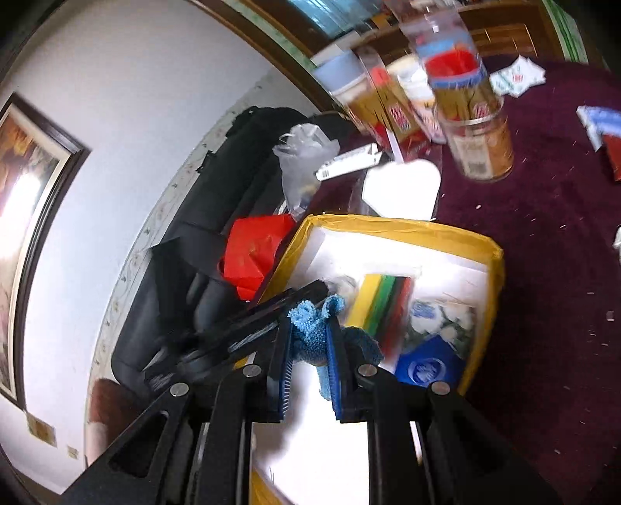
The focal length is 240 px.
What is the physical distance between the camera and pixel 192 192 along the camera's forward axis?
112.9cm

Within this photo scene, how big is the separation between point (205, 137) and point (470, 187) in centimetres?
142.5

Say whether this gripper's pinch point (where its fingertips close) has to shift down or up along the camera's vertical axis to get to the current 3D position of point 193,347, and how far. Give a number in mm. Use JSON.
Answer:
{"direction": "down", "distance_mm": 23}

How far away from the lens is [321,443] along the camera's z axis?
18.0 cm

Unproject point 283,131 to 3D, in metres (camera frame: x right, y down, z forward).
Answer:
(-0.147, -0.739, 1.206)

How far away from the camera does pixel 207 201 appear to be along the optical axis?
1081mm

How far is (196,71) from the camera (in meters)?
1.013

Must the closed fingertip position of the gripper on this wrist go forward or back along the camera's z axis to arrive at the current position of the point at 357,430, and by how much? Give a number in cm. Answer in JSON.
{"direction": "forward", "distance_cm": 4.0}

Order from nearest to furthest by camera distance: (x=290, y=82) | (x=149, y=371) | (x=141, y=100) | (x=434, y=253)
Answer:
1. (x=149, y=371)
2. (x=434, y=253)
3. (x=141, y=100)
4. (x=290, y=82)

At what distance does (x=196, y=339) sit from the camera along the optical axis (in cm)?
14.7

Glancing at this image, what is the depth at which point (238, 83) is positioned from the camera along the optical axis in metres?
1.198

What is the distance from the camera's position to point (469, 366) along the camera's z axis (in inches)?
4.91

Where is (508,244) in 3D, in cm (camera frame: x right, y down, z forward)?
(18.2, -1.6, 16.2)

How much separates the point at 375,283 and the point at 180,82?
159.9cm

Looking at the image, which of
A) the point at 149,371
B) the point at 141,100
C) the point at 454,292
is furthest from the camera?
the point at 141,100

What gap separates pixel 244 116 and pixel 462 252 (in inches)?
56.06

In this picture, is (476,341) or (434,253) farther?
(434,253)

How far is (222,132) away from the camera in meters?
1.243

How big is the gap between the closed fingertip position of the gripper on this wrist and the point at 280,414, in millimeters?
68

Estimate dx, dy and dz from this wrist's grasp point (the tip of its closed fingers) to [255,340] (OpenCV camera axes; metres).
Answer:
(-0.037, 0.015, 0.018)

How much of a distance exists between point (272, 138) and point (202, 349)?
128.7 cm

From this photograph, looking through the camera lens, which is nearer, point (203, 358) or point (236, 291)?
point (203, 358)

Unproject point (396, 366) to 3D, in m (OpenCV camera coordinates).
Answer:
(0.067, 0.082, 0.164)

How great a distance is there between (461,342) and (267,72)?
1843mm

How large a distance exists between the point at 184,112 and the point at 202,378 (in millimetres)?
1508

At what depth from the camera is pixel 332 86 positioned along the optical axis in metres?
0.279

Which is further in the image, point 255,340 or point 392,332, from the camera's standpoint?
point 392,332
